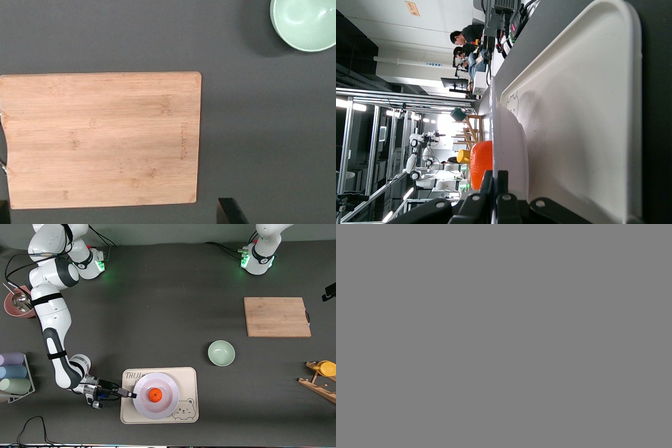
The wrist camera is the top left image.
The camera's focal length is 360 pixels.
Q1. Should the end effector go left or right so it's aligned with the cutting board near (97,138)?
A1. Left

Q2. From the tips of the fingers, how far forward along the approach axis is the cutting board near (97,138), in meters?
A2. ~0.435 meters

